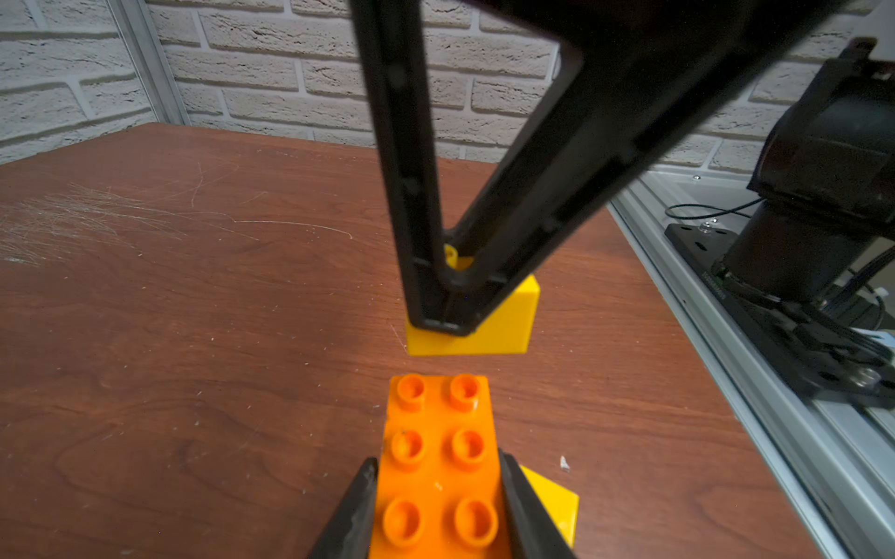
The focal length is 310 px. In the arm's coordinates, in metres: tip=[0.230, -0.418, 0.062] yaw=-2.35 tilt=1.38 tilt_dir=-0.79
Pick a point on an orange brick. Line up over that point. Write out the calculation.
Orange brick: at (437, 459)
Where the gripper would land: (441, 465)
Error right in the image: about -0.001 m
Error up in the image: about -0.001 m
Image right, in the arm's axes = (cos(yaw), sin(yaw)) = (cos(-2.35), sin(-2.35)) = (-0.703, -0.711)
Image up, in the arm's axes = (-sin(yaw), cos(yaw)) = (0.711, -0.703)
Move = error right * image right + error up * image up = -0.001 * (-0.703, -0.711) + (-0.001) * (0.711, -0.703) = (0.000, 0.001) m
New position = tip + move = (0.230, -0.418) + (0.000, 0.001) = (0.230, -0.417) m
Distance to move = sqrt(0.000^2 + 0.001^2) = 0.001 m
Lined up to begin with (within 0.02 m)? 0.001 < 0.02, so yes
